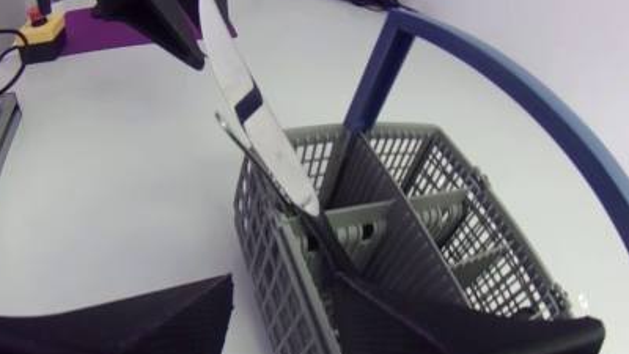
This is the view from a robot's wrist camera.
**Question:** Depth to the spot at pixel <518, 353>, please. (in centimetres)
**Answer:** 4.7

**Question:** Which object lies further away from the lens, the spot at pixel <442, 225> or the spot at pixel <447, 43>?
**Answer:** spot at pixel <442, 225>

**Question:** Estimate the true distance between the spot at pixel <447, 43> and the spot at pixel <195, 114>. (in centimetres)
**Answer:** 33.1

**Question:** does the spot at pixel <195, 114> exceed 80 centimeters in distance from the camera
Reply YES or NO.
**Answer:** NO

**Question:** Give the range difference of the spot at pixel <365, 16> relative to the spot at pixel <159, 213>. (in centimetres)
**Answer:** 52.1

